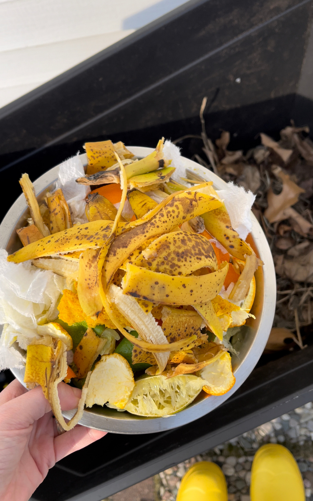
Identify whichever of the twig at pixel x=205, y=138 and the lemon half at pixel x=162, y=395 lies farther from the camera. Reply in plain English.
That's the twig.
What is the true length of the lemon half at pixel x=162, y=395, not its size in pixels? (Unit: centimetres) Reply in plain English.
About 7.5 cm, I think.
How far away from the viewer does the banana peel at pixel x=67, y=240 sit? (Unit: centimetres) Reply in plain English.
Roughly 33.1 cm.
